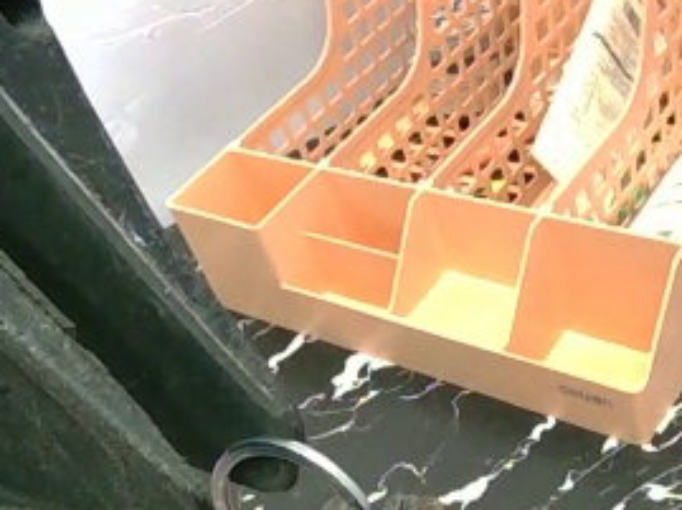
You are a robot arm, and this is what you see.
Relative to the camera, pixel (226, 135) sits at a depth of 0.84 metres.
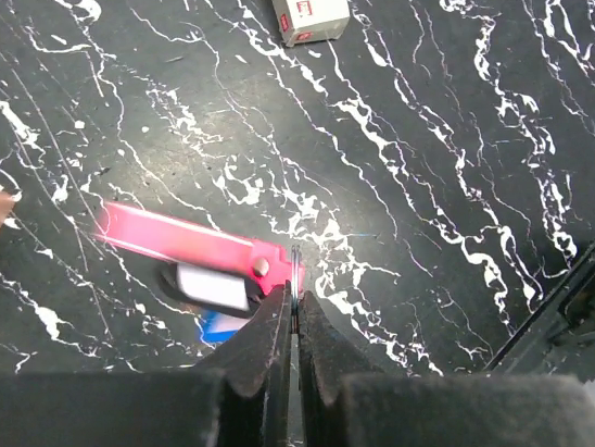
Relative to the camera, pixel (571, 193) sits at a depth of 0.50 metres.
